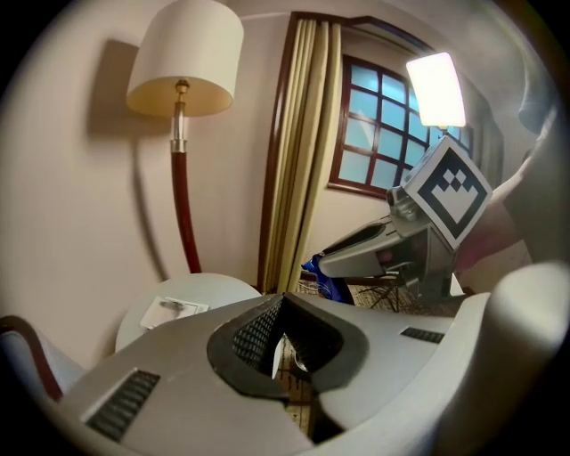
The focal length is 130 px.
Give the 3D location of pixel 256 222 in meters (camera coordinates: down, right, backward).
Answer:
(-0.024, -0.151, -0.830)

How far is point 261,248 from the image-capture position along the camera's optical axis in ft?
2.900

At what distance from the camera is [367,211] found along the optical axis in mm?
998

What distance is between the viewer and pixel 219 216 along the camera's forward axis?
84.4 centimetres

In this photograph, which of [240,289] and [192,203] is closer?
[240,289]

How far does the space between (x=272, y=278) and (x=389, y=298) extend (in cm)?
123.4

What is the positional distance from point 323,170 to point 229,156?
539 millimetres

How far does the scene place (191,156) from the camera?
71.1 centimetres

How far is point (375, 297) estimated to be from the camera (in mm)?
1098

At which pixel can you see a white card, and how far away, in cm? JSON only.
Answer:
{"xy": [175, 310], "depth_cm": 30.7}

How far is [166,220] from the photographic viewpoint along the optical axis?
0.672m

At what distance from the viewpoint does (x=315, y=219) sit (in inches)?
42.05

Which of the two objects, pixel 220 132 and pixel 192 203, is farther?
pixel 192 203

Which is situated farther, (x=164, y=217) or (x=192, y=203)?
(x=192, y=203)

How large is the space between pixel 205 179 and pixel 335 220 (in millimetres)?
1000

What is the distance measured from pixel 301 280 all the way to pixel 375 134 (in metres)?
1.447

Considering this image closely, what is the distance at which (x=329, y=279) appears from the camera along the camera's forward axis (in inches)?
5.91

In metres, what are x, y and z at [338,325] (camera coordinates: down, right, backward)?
(0.048, 0.028, -0.053)
